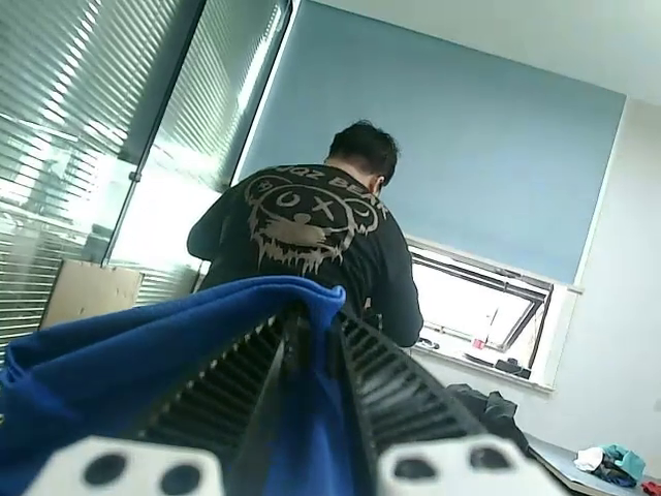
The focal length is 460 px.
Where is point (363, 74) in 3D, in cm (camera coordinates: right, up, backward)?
(11.6, 90.8, -244.2)

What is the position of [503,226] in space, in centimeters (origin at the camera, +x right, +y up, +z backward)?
(83.0, 11.0, -238.2)

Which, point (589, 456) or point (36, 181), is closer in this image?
point (36, 181)

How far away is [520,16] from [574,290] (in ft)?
4.481

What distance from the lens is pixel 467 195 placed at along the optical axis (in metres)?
2.391

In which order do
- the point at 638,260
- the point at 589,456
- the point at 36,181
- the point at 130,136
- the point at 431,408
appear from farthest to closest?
the point at 638,260
the point at 589,456
the point at 130,136
the point at 36,181
the point at 431,408

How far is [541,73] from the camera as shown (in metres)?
2.461

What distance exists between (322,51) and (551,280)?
166.4cm

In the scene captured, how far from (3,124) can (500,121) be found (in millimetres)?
2150

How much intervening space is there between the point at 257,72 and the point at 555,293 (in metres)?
1.818

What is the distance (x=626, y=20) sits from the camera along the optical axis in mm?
2061

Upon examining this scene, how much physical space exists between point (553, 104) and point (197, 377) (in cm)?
272.2

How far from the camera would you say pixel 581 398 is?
7.638 feet

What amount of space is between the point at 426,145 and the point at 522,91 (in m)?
0.585

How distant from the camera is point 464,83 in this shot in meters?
2.449

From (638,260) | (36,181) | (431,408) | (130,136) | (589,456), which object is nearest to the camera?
(431,408)

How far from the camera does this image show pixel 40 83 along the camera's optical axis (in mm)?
1053

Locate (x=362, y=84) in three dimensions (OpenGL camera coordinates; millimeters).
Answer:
(110, 857, -2436)

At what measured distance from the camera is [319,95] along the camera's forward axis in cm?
241.9

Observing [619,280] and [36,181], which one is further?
[619,280]

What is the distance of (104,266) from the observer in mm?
1456

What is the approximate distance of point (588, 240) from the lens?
7.837 ft
